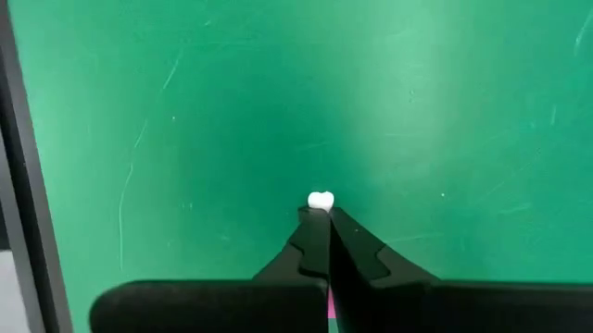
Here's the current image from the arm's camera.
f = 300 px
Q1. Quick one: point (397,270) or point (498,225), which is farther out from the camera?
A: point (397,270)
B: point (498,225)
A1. B

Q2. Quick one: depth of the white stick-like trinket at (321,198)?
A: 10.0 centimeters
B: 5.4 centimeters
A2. A

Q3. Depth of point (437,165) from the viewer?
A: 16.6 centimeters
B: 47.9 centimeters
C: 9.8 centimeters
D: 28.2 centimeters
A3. C

